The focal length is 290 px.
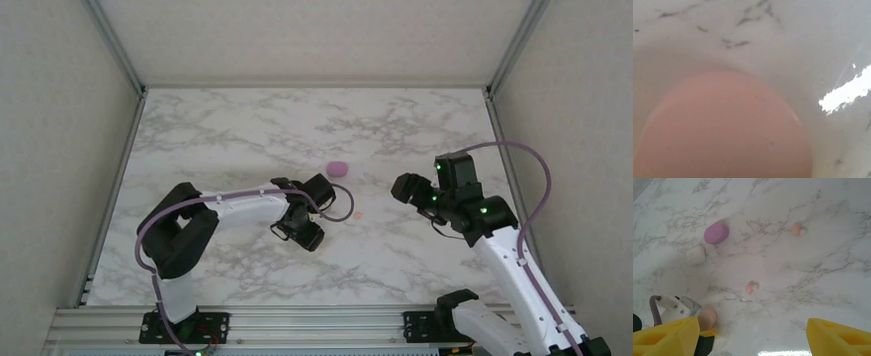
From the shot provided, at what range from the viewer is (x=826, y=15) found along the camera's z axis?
7.9 centimetres

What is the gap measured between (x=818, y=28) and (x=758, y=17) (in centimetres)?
1.6

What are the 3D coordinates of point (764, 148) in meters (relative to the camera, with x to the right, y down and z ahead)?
(0.003, 0.013, 0.063)

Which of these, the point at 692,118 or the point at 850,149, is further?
the point at 850,149

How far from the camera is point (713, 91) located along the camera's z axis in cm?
6.0

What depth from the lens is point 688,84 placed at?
0.067 meters

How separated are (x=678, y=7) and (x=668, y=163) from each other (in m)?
0.039

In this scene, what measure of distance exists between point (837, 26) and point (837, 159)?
0.040 meters

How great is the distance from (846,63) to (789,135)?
1.21 inches

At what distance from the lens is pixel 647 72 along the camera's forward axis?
7.5 cm

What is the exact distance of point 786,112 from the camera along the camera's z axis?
64 mm

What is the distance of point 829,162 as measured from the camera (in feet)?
0.300

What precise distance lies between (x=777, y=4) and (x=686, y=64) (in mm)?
28

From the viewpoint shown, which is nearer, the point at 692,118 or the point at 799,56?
the point at 692,118

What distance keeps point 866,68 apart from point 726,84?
43 mm

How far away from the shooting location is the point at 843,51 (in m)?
0.082

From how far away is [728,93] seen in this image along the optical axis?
0.199ft

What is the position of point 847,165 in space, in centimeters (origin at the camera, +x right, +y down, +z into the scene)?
(3.0, 2.4, 9.3)

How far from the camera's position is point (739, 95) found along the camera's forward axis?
0.200 ft

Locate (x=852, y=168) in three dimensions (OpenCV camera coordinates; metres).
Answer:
(0.032, 0.025, 0.093)
